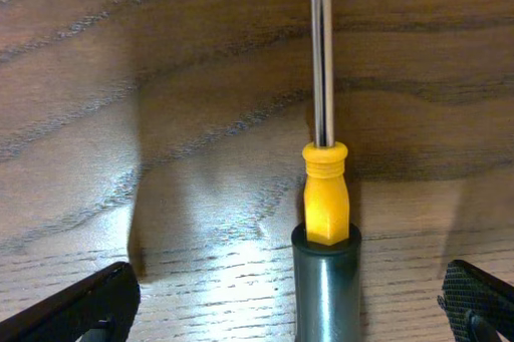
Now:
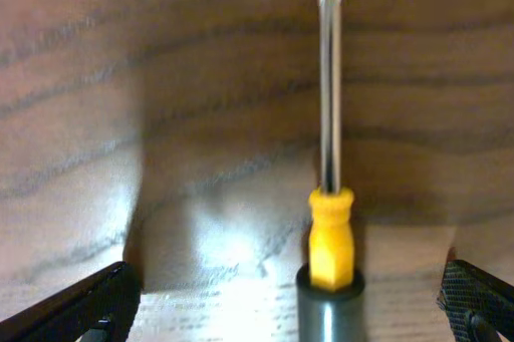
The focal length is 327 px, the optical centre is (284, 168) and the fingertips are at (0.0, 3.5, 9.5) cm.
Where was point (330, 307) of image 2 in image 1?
[326, 263]
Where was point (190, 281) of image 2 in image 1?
[184, 246]
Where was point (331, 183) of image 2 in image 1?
[325, 136]
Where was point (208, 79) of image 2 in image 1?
[192, 30]
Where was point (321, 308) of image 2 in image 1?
[317, 264]
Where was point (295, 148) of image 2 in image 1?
[287, 102]
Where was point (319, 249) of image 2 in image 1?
[314, 205]
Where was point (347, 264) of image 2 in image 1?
[343, 219]
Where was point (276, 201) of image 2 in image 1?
[269, 158]
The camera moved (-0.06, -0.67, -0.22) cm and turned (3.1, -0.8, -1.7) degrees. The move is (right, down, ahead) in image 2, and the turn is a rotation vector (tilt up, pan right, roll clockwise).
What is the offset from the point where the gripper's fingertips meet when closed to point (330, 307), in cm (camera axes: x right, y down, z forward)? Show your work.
Same point in image 1: (326, 263)
Lens distortion: small
Corrected for the turn = (326, 263) rotated by (-3.1, 0.8, 1.7) degrees = (328, 284)
Parallax in y = 284 − 307 = -23 px
Pixels from centre = 284 − 168 = 116 px
Depth = (focal length × move down − pixels from centre × move ahead) ÷ parallax = (327 × (-0.67) − 116 × (-0.22)) ÷ (-23) = (-219.09 − (-25.52)) ÷ (-23) = -193.57 ÷ (-23) = 8.4 cm
Right of the camera = (x − centre x) × depth ÷ focal length = (330 − 284) × 8.4 ÷ 327 = 1.2 cm
Down from the camera = (y − centre y) × depth ÷ focal length = (307 − 168) × 8.4 ÷ 327 = 3.6 cm
From the fingertips = (right, down, depth) − fingertips = (1.2, 3.6, 8.4) − (0.0, 3.5, 9.5) = (1.2, 0.1, -1.1) cm
Is that point where the fingertips would close? yes
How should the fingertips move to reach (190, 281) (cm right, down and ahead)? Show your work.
Same point in image 1: (184, 246)
Lens distortion: small
Corrected for the turn = (184, 246) rotated by (-3.1, 0.8, 1.7) degrees = (185, 262)
Parallax in y = 262 − 281 = -19 px
Pixels from centre = 262 − 168 = 94 px
Depth = (focal length × move down − pixels from centre × move ahead) ÷ parallax = (327 × (-0.67) − 94 × (-0.22)) ÷ (-19) = (-219.09 − (-20.68)) ÷ (-19) = -198.41 ÷ (-19) = 10.4 cm
Right of the camera = (x − centre x) × depth ÷ focal length = (190 − 284) × 10.4 ÷ 327 = -3.0 cm
Down from the camera = (y − centre y) × depth ÷ focal length = (281 − 168) × 10.4 ÷ 327 = 3.6 cm
From the fingertips = (right, down, depth) − fingertips = (-3.0, 3.6, 10.4) − (0.0, 3.5, 9.5) = (-3.0, 0.1, 0.9) cm
Is that point where the fingertips would close? maybe
